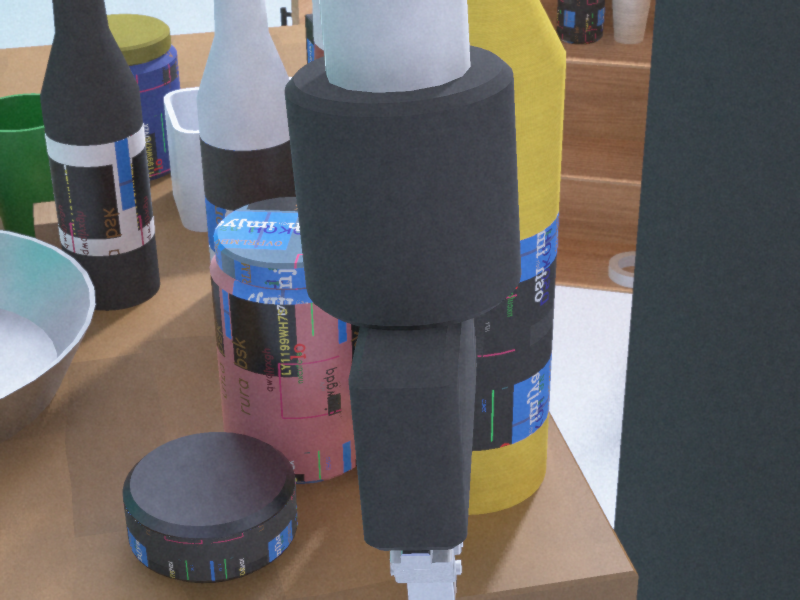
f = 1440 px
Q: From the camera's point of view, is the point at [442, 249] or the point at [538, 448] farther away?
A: The point at [538, 448]
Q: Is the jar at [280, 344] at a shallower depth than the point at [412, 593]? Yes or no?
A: No
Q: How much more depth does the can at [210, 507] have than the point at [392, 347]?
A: Approx. 27.0 cm
